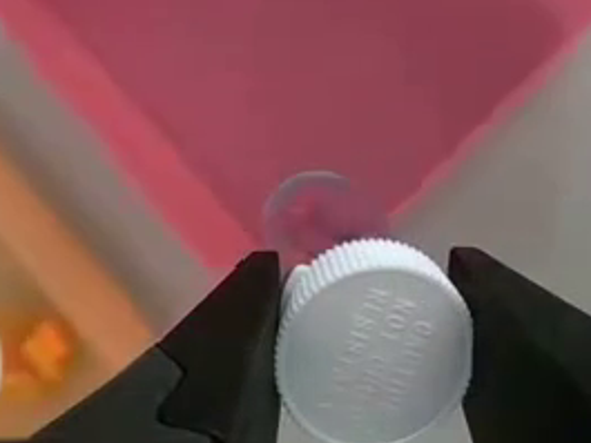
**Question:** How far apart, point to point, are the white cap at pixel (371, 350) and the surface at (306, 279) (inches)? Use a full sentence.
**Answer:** The 3D distance between the white cap at pixel (371, 350) and the surface at (306, 279) comes to 0.5 inches.

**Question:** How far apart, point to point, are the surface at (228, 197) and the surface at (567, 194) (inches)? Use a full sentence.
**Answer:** The 3D distance between the surface at (228, 197) and the surface at (567, 194) comes to 5.9 inches.

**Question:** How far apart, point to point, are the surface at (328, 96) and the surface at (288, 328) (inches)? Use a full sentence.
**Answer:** The 3D distance between the surface at (328, 96) and the surface at (288, 328) comes to 9.8 inches.

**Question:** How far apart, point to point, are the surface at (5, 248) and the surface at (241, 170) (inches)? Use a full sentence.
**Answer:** The 3D distance between the surface at (5, 248) and the surface at (241, 170) comes to 5.0 inches.

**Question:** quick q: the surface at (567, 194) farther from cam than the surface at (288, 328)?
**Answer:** yes

